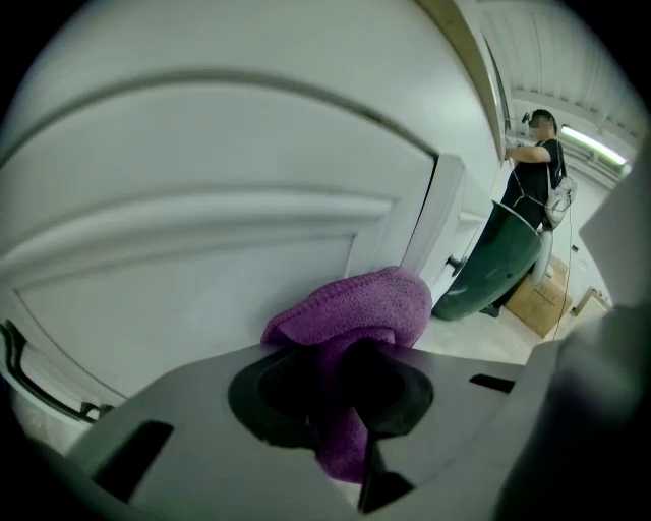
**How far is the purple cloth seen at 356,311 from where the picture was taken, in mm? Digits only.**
70

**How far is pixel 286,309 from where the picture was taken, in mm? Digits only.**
74

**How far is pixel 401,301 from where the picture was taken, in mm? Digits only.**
77

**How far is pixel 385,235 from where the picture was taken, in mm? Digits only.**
80

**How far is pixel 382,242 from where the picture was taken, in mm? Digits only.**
82

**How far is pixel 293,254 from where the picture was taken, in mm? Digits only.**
62

